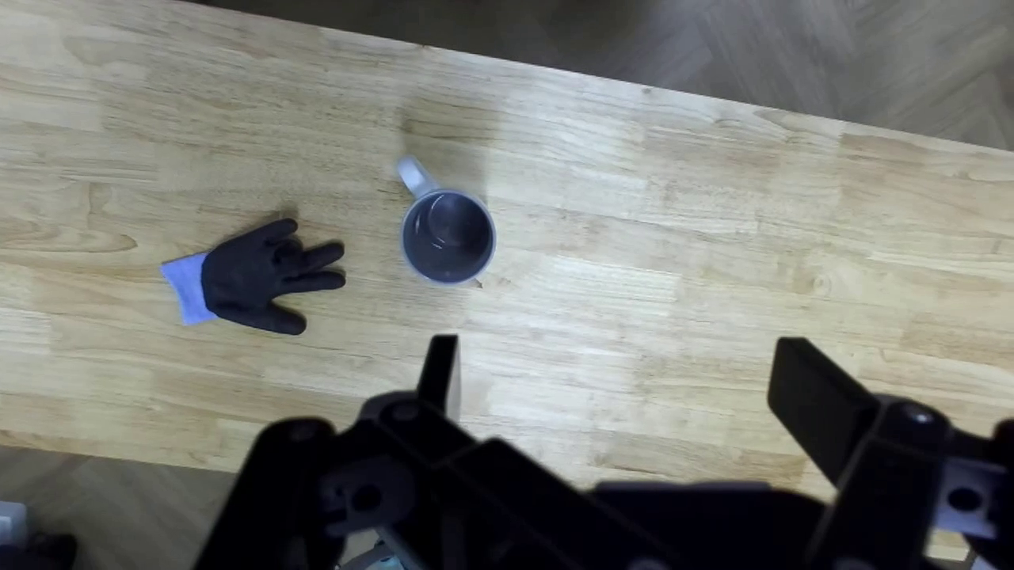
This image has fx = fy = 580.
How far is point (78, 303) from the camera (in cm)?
63.1
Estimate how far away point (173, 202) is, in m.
0.607
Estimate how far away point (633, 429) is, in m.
0.702
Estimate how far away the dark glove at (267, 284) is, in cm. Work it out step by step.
Actual size ≈ 19.0 cm
Edge pixels: (182, 318), (342, 256)
Size in the image = √((342 - 182)² + (318 - 256)²) = 172 px
Distance = focal length · actual size / size in the image = 580 · 19.0 / 172 = 64.1 cm
